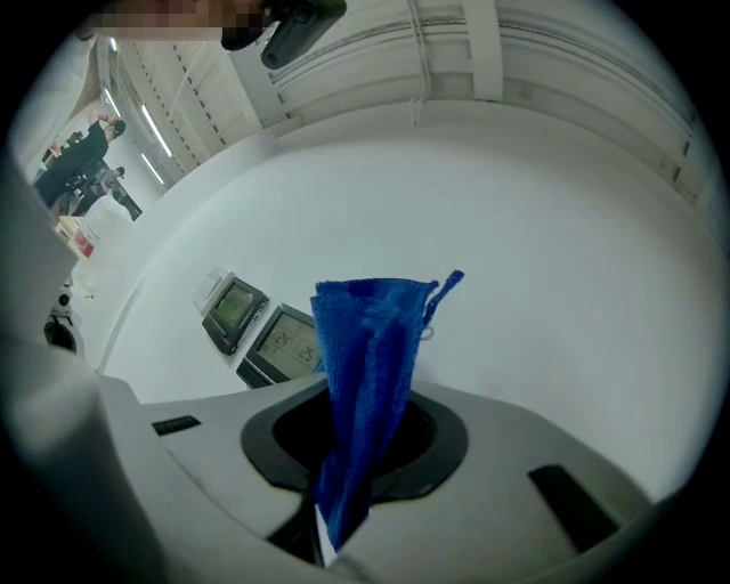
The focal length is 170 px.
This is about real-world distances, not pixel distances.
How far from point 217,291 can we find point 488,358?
14.74 inches

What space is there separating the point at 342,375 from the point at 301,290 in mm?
152

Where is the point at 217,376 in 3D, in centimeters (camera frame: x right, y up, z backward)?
(-17.6, -10.5, -15.3)

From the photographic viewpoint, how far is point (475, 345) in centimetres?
11.6

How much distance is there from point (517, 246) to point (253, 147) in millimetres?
1244

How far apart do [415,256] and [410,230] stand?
4.8 cm

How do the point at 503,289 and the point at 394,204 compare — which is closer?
the point at 503,289

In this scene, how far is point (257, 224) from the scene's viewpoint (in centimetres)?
34.4

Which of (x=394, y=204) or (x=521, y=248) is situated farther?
(x=394, y=204)

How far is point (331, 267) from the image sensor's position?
212mm

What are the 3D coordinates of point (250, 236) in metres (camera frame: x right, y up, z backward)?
(-0.247, 0.110, -0.320)

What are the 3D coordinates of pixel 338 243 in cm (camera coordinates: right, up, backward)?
(-4.0, 6.3, -23.8)

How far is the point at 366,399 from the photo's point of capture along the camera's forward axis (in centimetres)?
6.8

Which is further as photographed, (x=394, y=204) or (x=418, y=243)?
(x=394, y=204)

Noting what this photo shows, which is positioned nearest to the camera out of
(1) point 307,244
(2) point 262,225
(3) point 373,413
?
(3) point 373,413

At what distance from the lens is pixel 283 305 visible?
0.179 m

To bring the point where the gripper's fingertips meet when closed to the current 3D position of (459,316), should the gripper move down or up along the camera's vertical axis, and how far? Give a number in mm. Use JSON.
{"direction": "up", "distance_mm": 29}

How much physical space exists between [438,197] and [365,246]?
154mm

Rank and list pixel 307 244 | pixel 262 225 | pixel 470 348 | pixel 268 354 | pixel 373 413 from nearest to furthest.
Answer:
pixel 373 413
pixel 470 348
pixel 268 354
pixel 307 244
pixel 262 225

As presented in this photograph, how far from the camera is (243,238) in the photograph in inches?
12.73

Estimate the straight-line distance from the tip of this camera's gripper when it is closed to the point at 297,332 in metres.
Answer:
0.077

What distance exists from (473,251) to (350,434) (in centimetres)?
19.7

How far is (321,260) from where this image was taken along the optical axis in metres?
0.225

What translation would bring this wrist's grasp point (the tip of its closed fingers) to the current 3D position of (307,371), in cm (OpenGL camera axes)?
(-4.2, -1.6, -2.4)

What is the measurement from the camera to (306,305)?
0.186m

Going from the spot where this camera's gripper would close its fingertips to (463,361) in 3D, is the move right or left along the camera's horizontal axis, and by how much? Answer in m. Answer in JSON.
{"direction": "right", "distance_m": 0.079}

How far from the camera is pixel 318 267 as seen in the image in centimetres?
21.9
